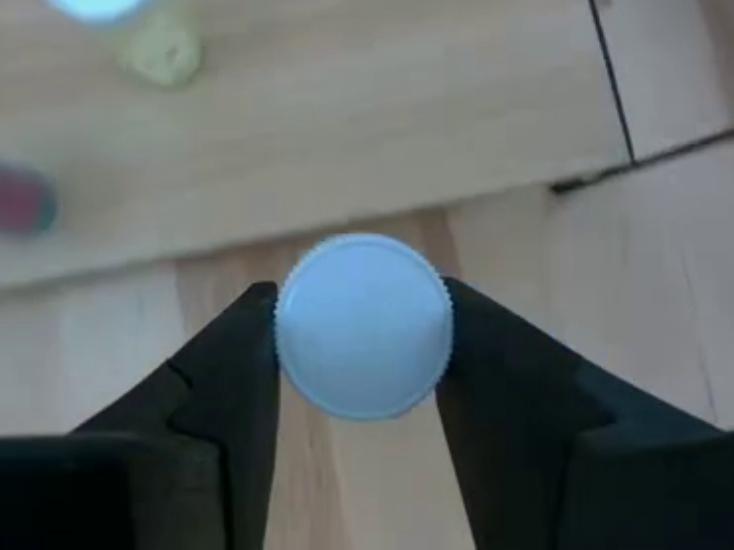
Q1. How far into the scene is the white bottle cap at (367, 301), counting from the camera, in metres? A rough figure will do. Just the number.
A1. 0.09

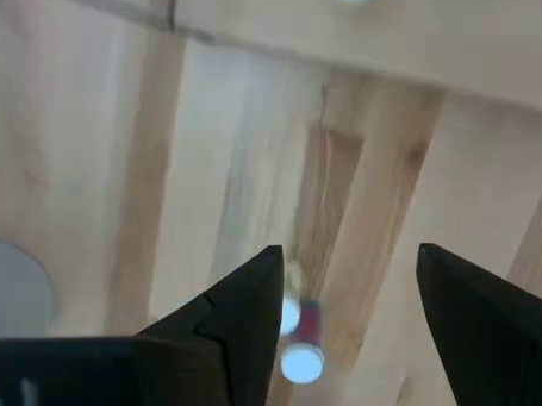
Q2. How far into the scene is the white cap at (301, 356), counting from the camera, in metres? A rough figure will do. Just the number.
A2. 0.24

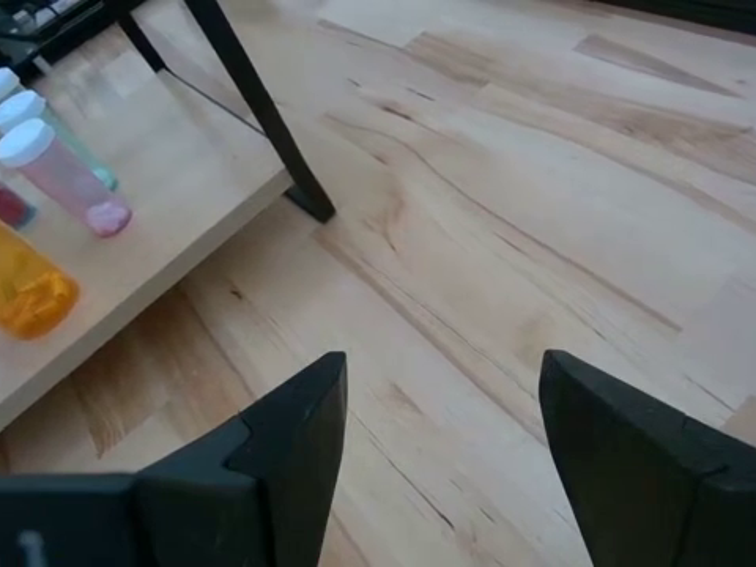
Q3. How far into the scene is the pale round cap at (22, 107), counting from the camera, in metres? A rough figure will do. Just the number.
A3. 0.26

